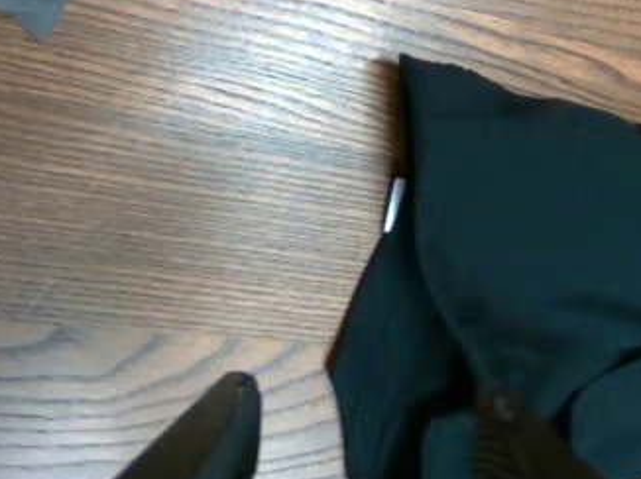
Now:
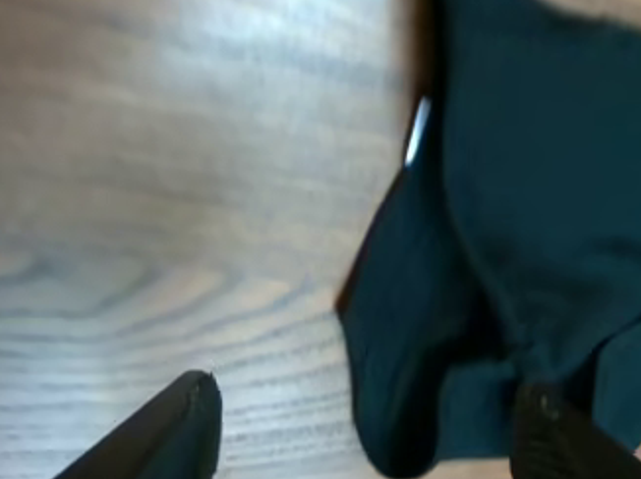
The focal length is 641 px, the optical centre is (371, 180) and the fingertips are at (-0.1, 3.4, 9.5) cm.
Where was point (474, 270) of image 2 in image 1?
[449, 329]
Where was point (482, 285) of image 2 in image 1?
[458, 342]
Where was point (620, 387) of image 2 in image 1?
[594, 434]
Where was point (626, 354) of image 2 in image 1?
[598, 402]
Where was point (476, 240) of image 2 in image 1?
[450, 301]
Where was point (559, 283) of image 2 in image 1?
[529, 338]
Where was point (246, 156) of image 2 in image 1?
[241, 230]
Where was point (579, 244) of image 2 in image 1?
[546, 301]
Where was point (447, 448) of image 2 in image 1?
out of view
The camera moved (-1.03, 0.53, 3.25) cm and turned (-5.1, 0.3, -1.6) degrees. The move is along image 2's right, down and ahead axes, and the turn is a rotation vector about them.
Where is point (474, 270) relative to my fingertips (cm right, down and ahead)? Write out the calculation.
In image 1: (449, 329)
Lens distortion: small
With the camera's turn undone = (449, 329) rotated by (5.1, -0.3, 1.6) degrees = (441, 272)
Parallax in x = 441 - 474 = -33 px
Pixels from centre = 441 - 371 = 70 px
Depth = (focal length * move right - pixels from centre * move ahead) / parallax = (641 * (-1.03) - 70 * 3.25) / (-33) = (-660.23 - 227.5) / (-33) = -887.73 / (-33) = 26.9 cm
Right of the camera = (x - centre x) * depth / focal length = (474 - 371) * 26.9 / 641 = 4.3 cm
Down from the camera = (y - centre y) * depth / focal length = (270 - 180) * 26.9 / 641 = 3.8 cm
Offset = (right, down, depth) - fingertips = (4.3, 3.8, 26.9) - (-0.1, 3.4, 9.5) = (4.4, 0.4, 17.4) cm
Would the fingertips close on that exact spot? no
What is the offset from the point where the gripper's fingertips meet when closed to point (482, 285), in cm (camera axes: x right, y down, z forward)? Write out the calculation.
In image 1: (458, 342)
Lens distortion: small
With the camera's turn undone = (458, 342) rotated by (5.1, -0.3, 1.6) degrees = (449, 285)
Parallax in x = 449 - 482 = -33 px
Pixels from centre = 449 - 371 = 78 px
Depth = (focal length * move right - pixels from centre * move ahead) / parallax = (641 * (-1.03) - 78 * 3.25) / (-33) = (-660.23 - 253.5) / (-33) = -913.73 / (-33) = 27.7 cm
Right of the camera = (x - centre x) * depth / focal length = (482 - 371) * 27.7 / 641 = 4.8 cm
Down from the camera = (y - centre y) * depth / focal length = (285 - 180) * 27.7 / 641 = 4.5 cm
Offset = (right, down, depth) - fingertips = (4.8, 4.5, 27.7) - (-0.1, 3.4, 9.5) = (4.9, 1.1, 18.2) cm
Would the fingertips close on that exact spot? no
